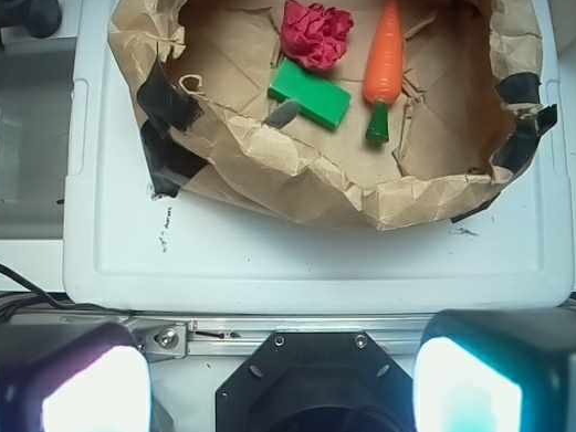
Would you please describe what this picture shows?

A robot's gripper is positioned over a white plastic surface, facing an open brown paper bag patched with black tape that has a few colourful items inside.

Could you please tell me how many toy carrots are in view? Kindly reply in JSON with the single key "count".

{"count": 1}

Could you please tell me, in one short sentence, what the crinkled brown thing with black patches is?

It is an open paper bag with black tape on it.

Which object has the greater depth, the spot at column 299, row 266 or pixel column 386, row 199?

spot at column 299, row 266

